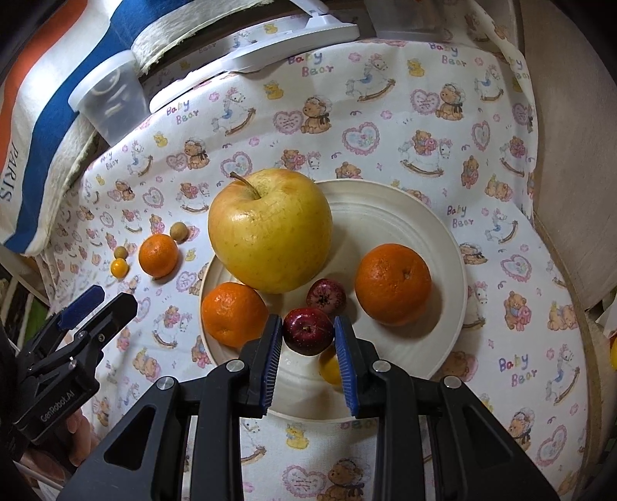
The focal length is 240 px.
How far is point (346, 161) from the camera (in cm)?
22.1
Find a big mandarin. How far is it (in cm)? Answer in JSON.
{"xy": [159, 253], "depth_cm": 21.7}
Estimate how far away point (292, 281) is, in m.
0.15
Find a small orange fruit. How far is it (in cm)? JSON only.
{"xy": [393, 277], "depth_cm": 12.5}
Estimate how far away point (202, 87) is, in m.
0.17
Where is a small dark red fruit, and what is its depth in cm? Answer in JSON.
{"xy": [307, 327], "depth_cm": 11.4}
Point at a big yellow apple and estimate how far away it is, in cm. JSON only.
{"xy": [270, 220], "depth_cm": 13.3}
